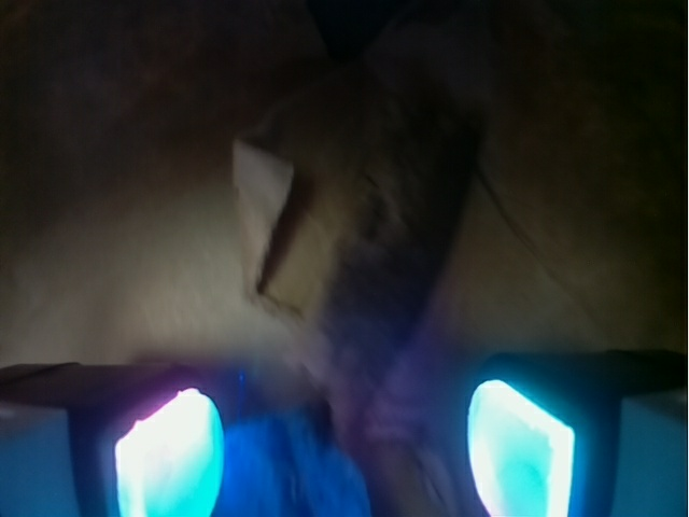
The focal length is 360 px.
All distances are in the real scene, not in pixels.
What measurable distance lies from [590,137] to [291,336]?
78 millimetres

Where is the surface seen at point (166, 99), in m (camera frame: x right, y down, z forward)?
(-0.034, -0.035, 0.074)

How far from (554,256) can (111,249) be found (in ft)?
0.324

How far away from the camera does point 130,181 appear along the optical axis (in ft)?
0.247

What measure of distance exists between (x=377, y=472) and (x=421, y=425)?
0.015 metres

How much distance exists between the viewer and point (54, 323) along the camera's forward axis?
75mm

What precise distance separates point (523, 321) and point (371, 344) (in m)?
0.035

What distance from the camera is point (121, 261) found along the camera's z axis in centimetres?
7.6

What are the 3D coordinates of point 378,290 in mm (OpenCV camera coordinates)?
(11, 6, 76)

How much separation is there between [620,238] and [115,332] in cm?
11.4

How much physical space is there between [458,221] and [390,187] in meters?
0.017

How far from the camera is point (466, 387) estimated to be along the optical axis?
0.079 metres

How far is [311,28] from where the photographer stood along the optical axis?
74 mm

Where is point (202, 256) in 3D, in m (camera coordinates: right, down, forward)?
(-0.027, -0.001, 0.077)

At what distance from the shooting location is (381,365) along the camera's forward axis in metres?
0.077

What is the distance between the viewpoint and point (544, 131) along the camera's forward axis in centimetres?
7.3

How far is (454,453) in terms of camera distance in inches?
3.11

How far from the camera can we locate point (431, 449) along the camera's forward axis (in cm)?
7.9
